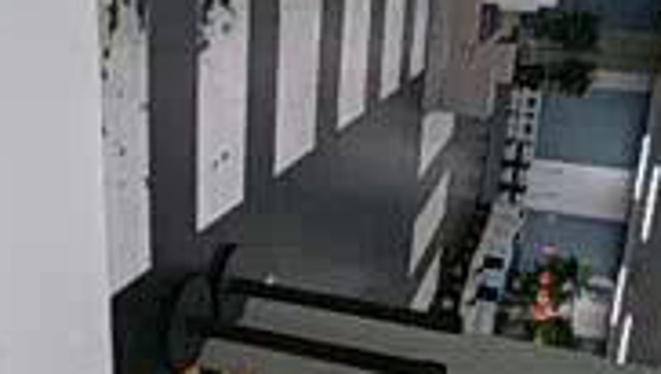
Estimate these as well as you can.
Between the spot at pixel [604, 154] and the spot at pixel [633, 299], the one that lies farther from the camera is the spot at pixel [604, 154].
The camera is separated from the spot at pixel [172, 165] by 2.4 metres.
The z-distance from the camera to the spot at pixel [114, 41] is 2.0 metres.
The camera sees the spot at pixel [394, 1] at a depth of 5.1 metres.
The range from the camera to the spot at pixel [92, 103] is 0.6 metres.
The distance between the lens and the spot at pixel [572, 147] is 15.0 metres.
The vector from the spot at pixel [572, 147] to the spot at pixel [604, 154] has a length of 0.6 metres.
